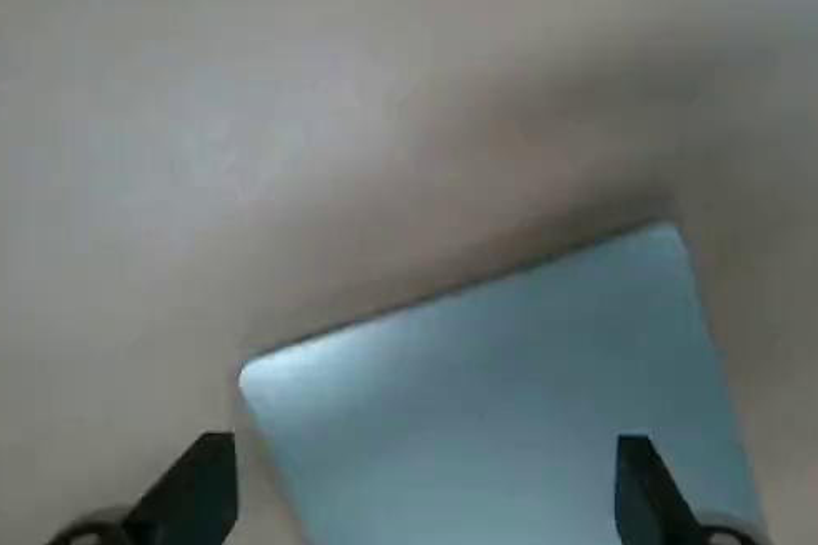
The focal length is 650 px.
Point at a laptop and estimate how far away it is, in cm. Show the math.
Pixel: (440, 434)
Edge pixels: (303, 529), (725, 388)
Size in pixels = sqrt((725 - 303)**2 + (529 - 388)**2) = 445 px
Real size ~ 21.5 cm
Distance from the camera = focal length * real size / size in pixels = 650 * 21.5 / 445 = 31.4 cm
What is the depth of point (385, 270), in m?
0.299
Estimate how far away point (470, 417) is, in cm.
30.6
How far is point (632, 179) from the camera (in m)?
0.294
